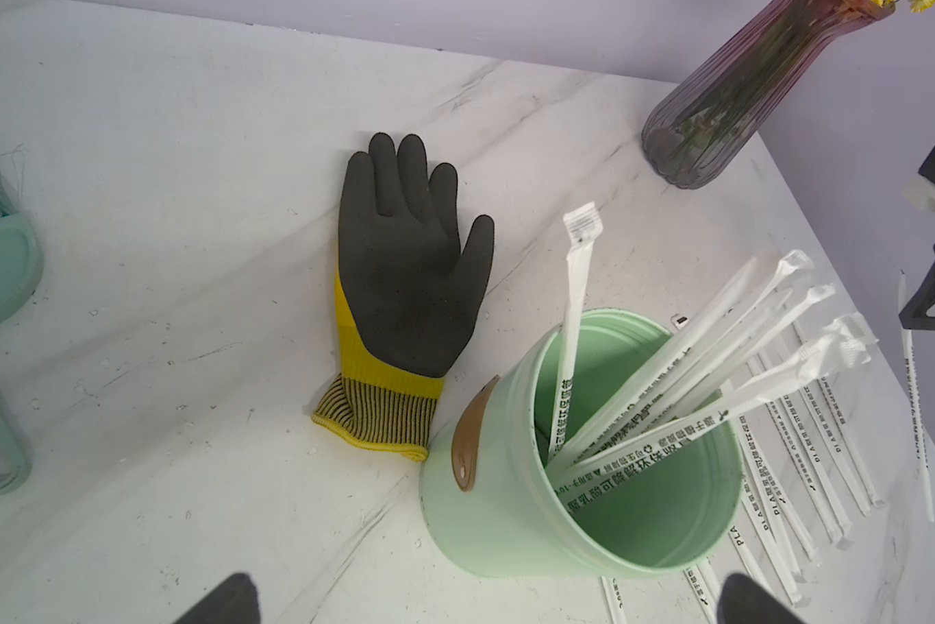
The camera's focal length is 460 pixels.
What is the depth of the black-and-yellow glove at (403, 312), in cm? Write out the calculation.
Actual span ≈ 22.1 cm
Endpoints: (384, 451), (426, 159)
Apparent span = sqrt((426 - 384)^2 + (451 - 159)^2) = 295 px
Distance from the camera = focal length * actual span / apparent span = 460 * 22.1 / 295 = 34.5 cm
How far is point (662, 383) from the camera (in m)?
0.22
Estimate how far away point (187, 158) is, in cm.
31.9
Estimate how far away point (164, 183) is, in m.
0.31
